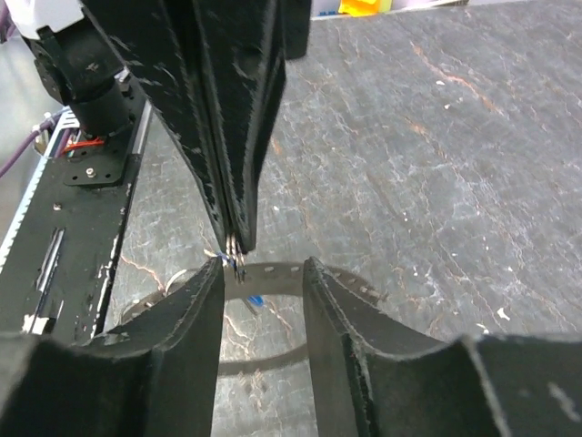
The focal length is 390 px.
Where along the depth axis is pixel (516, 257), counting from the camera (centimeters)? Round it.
Depth: 37 centimeters.
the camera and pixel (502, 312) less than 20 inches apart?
Yep.
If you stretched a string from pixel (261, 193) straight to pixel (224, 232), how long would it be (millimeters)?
About 280 millimeters.
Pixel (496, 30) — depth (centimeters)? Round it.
About 59 centimeters.
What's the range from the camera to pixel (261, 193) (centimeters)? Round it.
About 43 centimeters.
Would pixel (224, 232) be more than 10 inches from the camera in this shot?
Nope.
